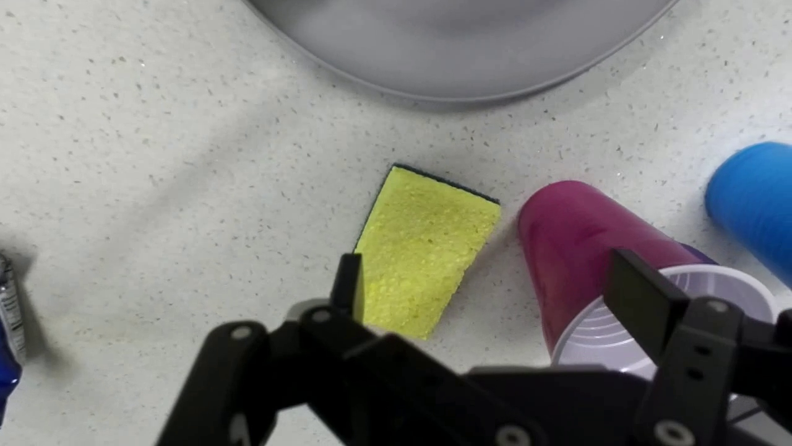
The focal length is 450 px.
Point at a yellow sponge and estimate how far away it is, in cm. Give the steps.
Position in the image: (430, 223)
Edges: (361, 232), (462, 275)
Apparent size = sqrt((462 - 361)^2 + (275 - 232)^2) = 110 px
Real size: about 6.9 cm
Depth = focal length * real size / apparent size = 450 * 6.9 / 110 = 28.2 cm
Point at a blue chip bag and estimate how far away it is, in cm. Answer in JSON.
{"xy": [12, 332], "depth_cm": 28.9}
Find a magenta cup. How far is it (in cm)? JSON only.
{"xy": [576, 223], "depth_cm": 22.6}
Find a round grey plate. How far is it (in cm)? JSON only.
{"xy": [435, 50], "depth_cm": 22.9}
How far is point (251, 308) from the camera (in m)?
0.312
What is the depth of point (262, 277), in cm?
30.0
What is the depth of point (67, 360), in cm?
32.8
